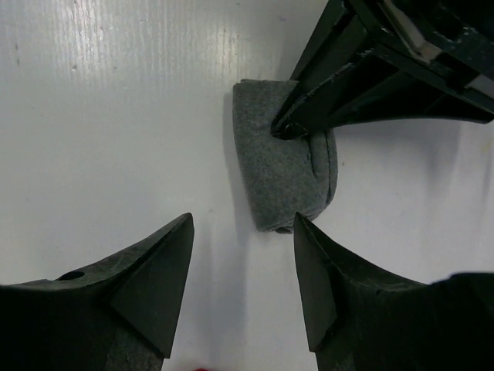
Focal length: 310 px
- Could you estimate how far the grey knitted sock seen at (x=290, y=175) is from the fingertips of the gripper in mm? Answer in a sentence.
- That's about 55 millimetres.
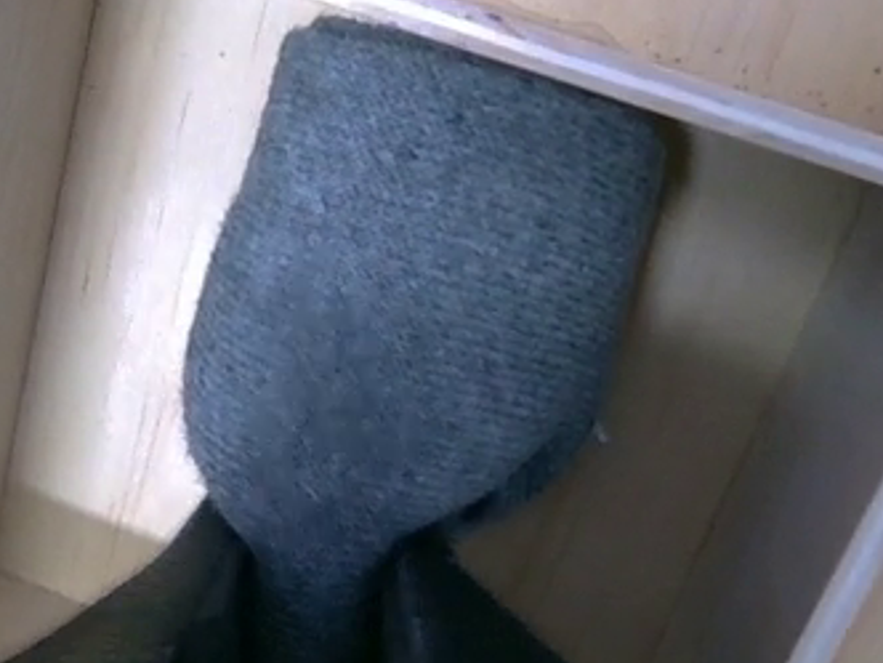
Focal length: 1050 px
- Could you estimate how far the grey knitted sock seen at (x=405, y=339) is from the fingertips of the gripper in mm? Answer in a sentence.
- That's about 47 millimetres.
